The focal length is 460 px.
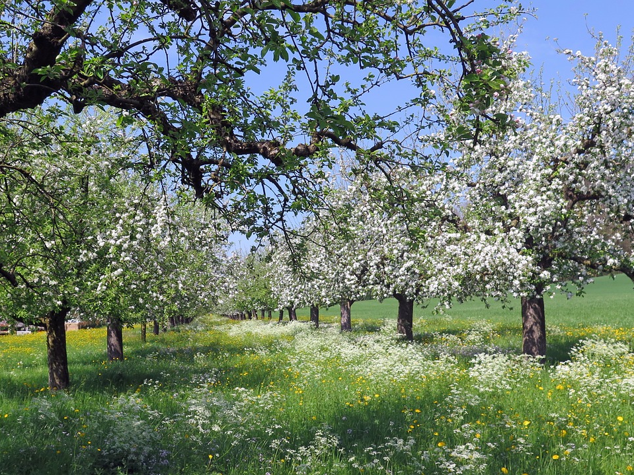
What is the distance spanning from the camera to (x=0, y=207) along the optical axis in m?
8.81

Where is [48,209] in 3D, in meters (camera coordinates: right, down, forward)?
(-5.23, -0.55, 8.61)

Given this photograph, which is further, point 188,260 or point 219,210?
point 188,260

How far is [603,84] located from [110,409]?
15.5 meters

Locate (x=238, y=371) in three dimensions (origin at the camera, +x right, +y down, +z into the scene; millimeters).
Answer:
(-2677, 4577, 15534)

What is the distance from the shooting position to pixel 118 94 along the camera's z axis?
16.6ft

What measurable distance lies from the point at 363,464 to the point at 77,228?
25.7 ft

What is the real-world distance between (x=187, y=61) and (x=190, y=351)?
67.3 feet

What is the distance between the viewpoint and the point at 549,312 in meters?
48.0

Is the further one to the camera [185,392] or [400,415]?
[185,392]

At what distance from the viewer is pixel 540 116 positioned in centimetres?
1538

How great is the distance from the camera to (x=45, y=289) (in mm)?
10535

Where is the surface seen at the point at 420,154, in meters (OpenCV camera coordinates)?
(1.32, -1.07, 6.05)

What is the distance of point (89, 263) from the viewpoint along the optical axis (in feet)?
40.8

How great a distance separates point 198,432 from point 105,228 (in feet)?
19.7

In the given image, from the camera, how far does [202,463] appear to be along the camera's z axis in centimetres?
656

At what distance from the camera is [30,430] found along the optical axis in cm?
790

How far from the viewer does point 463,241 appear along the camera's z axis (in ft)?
49.1

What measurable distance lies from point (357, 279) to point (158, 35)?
18.3 meters

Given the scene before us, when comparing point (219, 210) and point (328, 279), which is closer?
point (219, 210)

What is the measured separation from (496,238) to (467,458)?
8.32m

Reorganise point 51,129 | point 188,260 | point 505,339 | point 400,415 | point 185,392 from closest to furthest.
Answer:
point 51,129 < point 400,415 < point 185,392 < point 188,260 < point 505,339

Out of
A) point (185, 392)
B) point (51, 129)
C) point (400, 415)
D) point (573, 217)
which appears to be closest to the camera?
point (51, 129)
